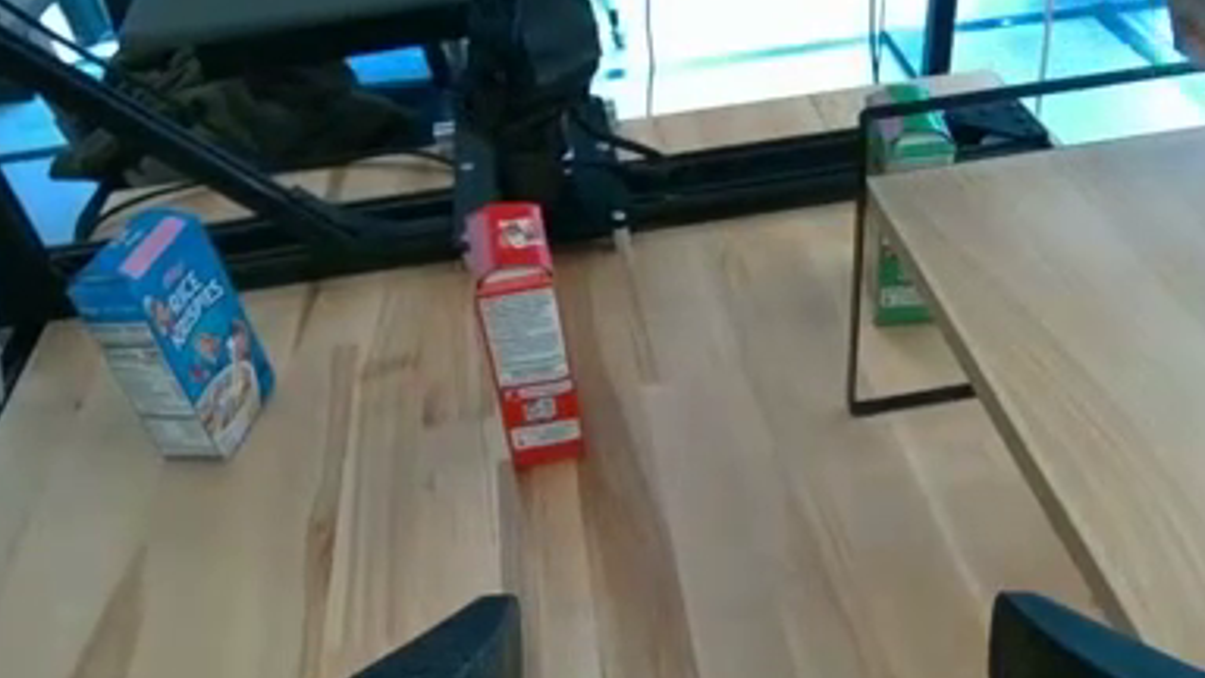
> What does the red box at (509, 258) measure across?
0.038 m
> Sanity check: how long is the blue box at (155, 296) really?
0.133 m
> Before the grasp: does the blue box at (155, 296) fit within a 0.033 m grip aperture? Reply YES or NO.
NO
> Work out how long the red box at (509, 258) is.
0.139 m
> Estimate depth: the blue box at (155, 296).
0.532 m
